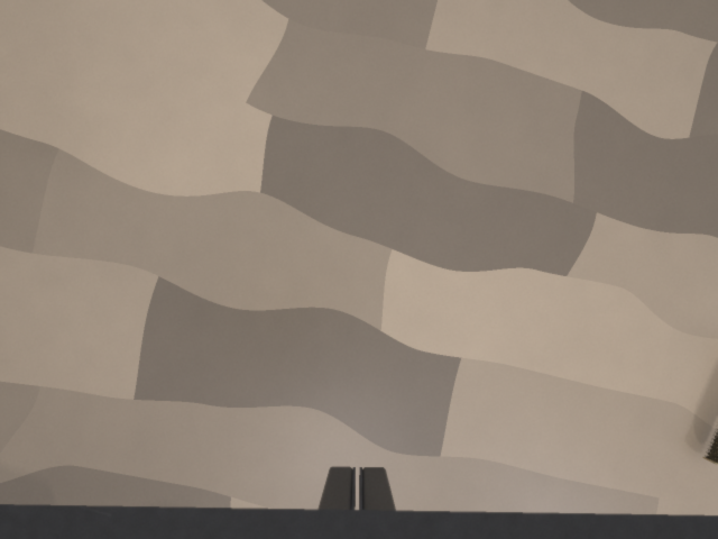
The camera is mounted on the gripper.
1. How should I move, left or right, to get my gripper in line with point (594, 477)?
right
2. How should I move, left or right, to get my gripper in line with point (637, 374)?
right
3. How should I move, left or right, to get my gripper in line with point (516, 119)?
right
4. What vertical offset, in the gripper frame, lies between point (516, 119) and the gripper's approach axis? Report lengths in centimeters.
up by 12.5 centimetres
